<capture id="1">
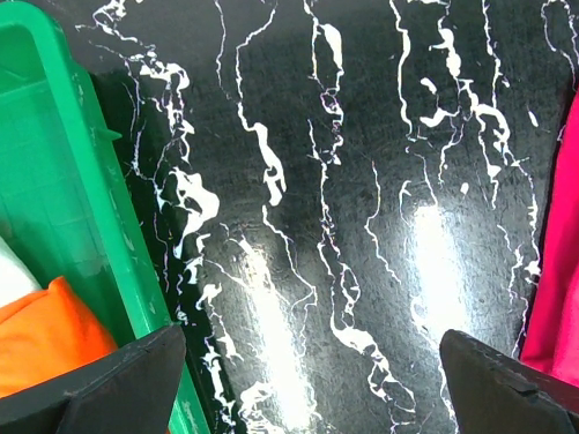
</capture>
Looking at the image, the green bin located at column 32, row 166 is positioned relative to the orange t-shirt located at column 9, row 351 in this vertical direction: up.
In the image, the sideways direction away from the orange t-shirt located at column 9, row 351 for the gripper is right.
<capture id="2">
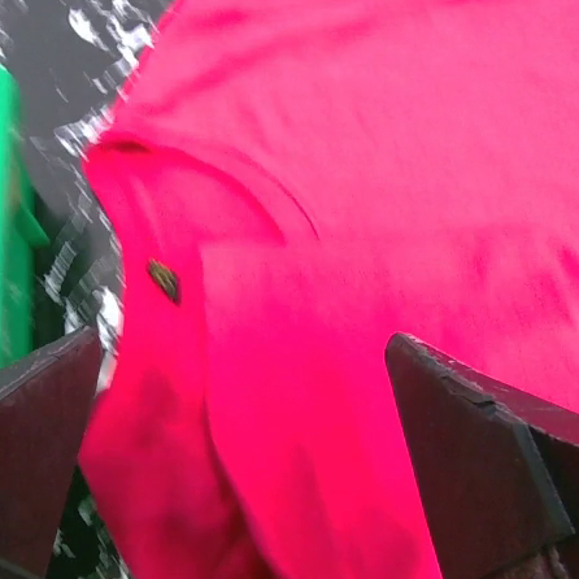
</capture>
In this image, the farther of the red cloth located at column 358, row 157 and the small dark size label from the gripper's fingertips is the red cloth.
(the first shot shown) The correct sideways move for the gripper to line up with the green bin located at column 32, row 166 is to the left.
